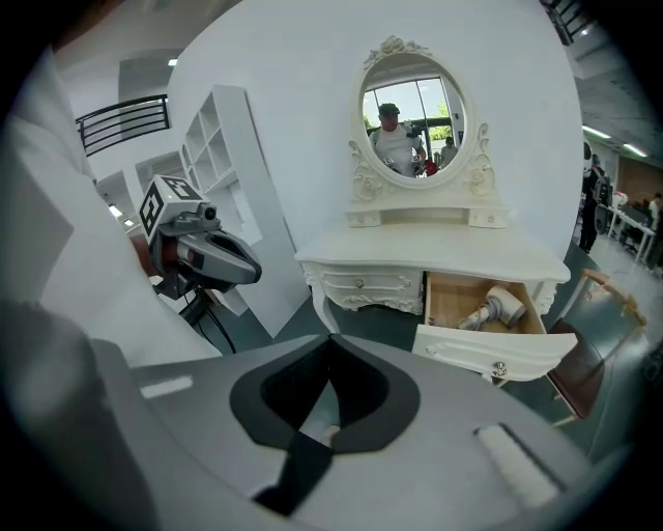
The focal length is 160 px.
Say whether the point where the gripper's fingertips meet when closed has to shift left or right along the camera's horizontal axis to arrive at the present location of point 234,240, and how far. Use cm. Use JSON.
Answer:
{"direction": "left", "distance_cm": 12.6}

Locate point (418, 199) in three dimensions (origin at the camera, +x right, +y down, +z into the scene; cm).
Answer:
(40.8, -29.5, 64.8)

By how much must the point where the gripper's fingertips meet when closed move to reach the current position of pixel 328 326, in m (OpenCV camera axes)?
(-0.004, 0.333, 0.805)

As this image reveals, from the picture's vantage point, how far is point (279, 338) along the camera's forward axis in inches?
48.48

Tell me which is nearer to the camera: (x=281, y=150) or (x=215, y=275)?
(x=215, y=275)

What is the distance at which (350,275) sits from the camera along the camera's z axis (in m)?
0.570

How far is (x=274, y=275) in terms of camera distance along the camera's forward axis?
3.991 feet

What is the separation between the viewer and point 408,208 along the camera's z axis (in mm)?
659

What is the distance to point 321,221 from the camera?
3.524 feet

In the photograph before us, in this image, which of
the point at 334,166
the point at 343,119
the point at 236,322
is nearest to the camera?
the point at 343,119

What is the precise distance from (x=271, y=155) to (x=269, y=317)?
4.152ft

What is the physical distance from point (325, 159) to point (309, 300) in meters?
1.235

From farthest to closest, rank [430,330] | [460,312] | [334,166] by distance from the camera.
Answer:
[334,166]
[460,312]
[430,330]

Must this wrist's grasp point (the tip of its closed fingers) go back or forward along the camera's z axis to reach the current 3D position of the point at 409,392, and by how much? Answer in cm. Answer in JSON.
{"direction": "back", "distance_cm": 6.1}

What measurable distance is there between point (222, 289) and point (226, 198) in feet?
5.298

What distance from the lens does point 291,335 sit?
1233 mm

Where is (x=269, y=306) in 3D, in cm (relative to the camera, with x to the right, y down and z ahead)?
(-49.4, 35.6, 120.1)

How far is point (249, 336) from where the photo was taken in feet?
4.297

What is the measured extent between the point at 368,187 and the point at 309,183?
1.364ft

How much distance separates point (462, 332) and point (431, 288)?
0.264 metres

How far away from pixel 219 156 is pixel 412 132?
1.358 metres

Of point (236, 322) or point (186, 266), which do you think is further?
point (236, 322)

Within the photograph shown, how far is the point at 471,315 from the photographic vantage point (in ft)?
1.023

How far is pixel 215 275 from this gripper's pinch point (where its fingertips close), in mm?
135

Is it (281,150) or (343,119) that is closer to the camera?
(343,119)

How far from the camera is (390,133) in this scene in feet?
1.951

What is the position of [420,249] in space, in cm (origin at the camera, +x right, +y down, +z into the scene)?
(30.4, -4.5, 48.9)
